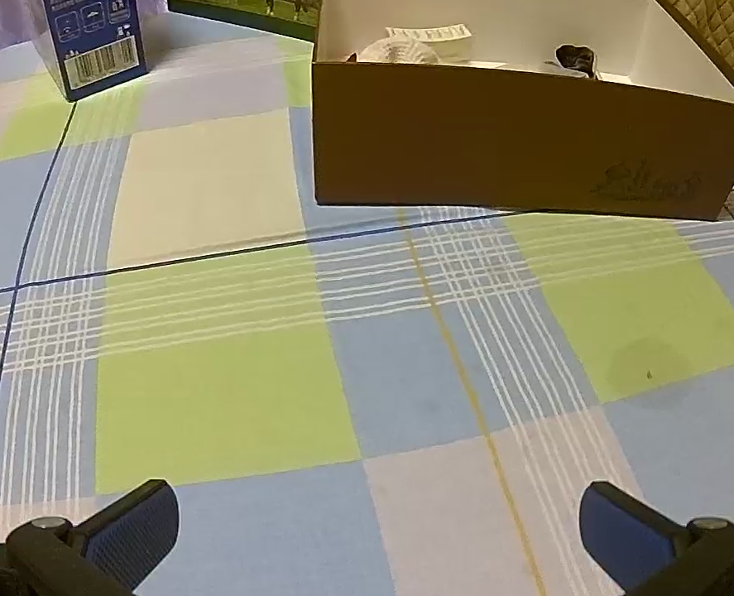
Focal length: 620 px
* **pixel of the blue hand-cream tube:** No blue hand-cream tube visible
* **brown cardboard box (x, y):** x=520, y=152
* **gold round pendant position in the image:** Gold round pendant not found
* **the point at x=357, y=266–the point at x=243, y=282 distance (centimetres):** 7.7
